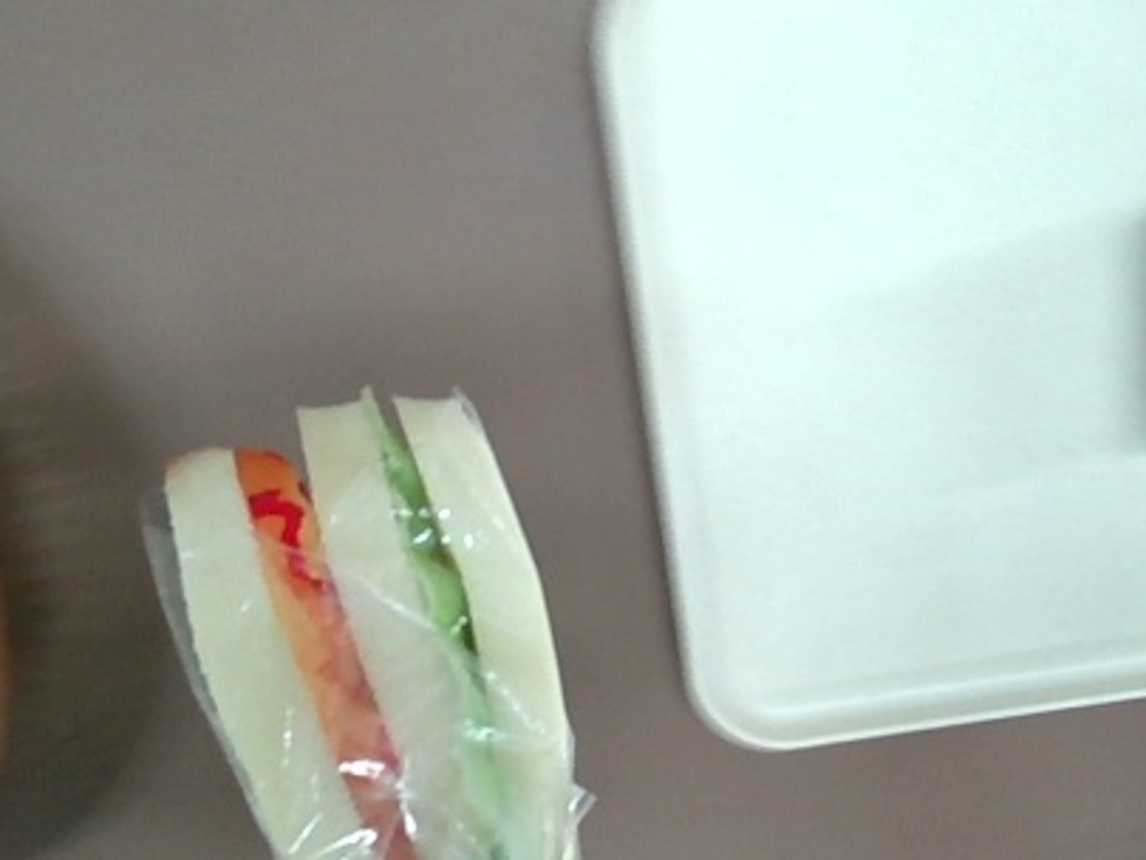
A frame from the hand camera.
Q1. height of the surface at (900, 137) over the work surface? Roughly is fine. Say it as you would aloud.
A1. Zero centimetres.

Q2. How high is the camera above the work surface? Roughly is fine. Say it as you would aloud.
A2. Thirty-five centimetres.

